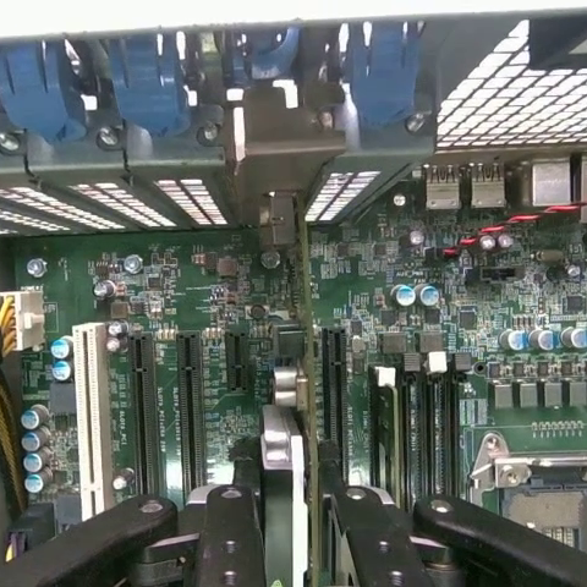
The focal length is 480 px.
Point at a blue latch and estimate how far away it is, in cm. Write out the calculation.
Pixel: (149, 84)
Edge pixels: (116, 92), (181, 78)
Span in pixels = sqrt((181 - 116)^2 + (92 - 78)^2) = 66 px
Actual span: about 1.2 cm
Distance = focal length * actual span / span in pixels = 480 * 1.2 / 66 = 8.7 cm
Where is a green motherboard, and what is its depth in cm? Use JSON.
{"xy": [212, 281], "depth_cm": 20.6}
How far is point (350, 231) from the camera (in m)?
0.20
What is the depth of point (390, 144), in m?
0.10
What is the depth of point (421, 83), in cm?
9.4
